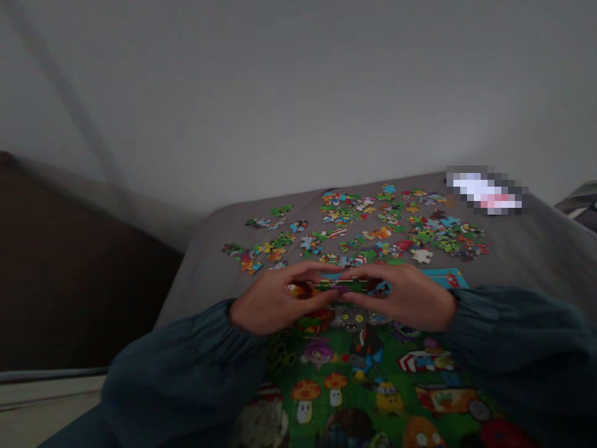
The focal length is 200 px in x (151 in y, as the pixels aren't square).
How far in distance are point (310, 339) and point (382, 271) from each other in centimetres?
15.2

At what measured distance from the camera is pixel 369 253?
0.320 m

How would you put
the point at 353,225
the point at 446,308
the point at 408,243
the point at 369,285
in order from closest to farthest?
the point at 446,308 < the point at 369,285 < the point at 408,243 < the point at 353,225

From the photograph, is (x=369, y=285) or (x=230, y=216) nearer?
(x=369, y=285)

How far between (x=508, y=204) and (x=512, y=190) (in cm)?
3.7

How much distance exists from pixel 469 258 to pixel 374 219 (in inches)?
7.14

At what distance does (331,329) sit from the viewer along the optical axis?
0.249 metres

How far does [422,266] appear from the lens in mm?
280

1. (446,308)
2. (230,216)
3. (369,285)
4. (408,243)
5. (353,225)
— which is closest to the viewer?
(446,308)

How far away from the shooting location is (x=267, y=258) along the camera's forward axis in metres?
0.366

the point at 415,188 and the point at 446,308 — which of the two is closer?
the point at 446,308

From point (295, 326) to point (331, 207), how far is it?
0.943 ft

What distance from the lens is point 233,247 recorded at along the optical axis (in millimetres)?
400

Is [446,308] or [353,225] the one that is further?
[353,225]

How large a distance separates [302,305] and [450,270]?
0.758 ft

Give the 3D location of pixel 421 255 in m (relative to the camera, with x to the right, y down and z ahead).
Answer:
(0.200, 0.069, 0.293)

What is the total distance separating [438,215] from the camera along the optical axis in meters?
0.342

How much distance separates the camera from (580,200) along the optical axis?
0.931 m

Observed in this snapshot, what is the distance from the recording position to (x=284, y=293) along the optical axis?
0.212 m

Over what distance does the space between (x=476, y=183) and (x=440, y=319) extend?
0.414 metres

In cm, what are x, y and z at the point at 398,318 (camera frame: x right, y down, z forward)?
(9.7, 12.4, 17.8)

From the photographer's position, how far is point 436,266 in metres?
0.274

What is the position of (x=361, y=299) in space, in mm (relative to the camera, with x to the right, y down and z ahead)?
(70, 111, 210)
